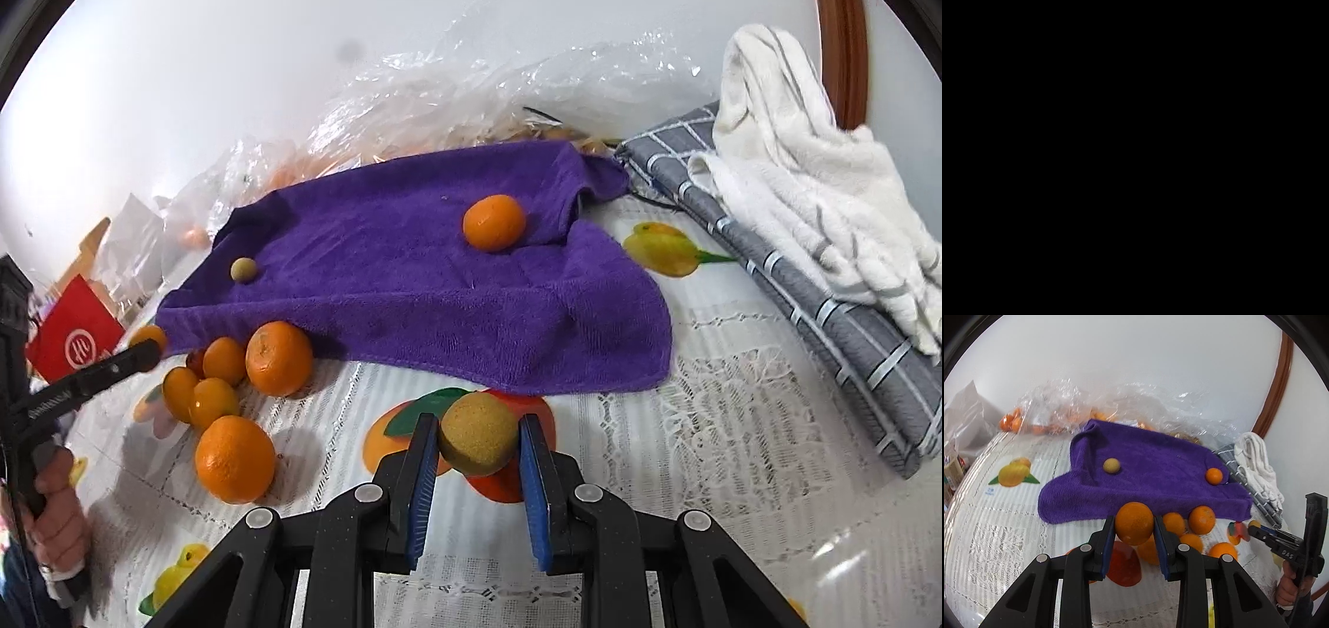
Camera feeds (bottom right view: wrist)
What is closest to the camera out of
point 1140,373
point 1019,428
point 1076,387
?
point 1019,428

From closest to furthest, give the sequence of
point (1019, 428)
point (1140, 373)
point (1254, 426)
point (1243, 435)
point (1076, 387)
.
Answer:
1. point (1019, 428)
2. point (1076, 387)
3. point (1140, 373)
4. point (1243, 435)
5. point (1254, 426)

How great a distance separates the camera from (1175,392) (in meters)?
0.348

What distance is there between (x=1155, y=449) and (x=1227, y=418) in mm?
401

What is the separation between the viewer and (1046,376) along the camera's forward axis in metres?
0.272

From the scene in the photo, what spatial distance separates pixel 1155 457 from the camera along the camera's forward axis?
30.7 cm

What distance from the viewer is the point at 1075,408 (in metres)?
0.268

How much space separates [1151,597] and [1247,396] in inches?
28.39

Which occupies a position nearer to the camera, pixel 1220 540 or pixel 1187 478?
pixel 1220 540

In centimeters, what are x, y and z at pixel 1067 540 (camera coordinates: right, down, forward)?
(-7.0, 6.1, 13.4)

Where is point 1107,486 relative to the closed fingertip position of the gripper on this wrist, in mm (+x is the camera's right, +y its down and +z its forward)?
(-37, -28, 72)

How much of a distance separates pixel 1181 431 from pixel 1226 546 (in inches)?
12.39

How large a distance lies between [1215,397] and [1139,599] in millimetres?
580

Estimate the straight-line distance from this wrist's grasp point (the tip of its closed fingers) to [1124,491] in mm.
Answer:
41

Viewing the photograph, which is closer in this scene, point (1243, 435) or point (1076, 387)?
point (1076, 387)

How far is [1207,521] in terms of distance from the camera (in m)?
0.176

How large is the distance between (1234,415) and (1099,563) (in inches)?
26.46

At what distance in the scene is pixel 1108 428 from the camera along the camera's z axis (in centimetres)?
29.9

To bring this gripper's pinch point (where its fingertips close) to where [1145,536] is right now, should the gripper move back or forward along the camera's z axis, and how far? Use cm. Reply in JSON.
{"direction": "back", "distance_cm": 2.7}

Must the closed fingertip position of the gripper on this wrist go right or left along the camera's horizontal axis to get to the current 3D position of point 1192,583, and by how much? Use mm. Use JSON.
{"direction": "right", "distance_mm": 25}

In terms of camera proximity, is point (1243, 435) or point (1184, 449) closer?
point (1184, 449)

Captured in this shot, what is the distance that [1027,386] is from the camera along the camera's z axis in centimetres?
27.1

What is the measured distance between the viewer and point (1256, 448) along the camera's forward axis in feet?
1.123

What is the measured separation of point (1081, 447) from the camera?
0.203 m

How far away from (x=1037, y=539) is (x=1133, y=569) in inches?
4.12

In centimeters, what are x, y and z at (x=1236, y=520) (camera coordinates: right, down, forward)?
(20.4, 7.7, 23.7)

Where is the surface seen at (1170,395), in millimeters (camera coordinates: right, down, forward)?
(98, -233, 345)
